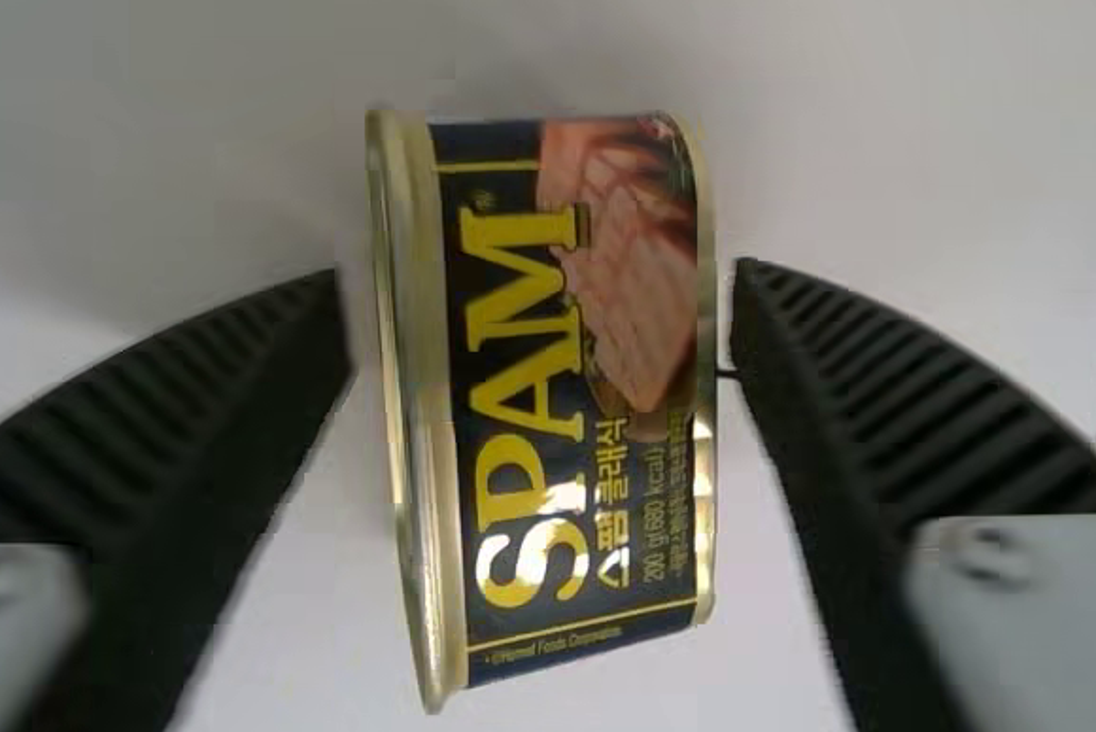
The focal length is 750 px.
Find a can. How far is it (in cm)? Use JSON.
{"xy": [545, 248], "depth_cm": 9.9}
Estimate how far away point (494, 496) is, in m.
0.100
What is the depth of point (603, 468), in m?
0.109
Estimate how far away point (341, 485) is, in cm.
15.7
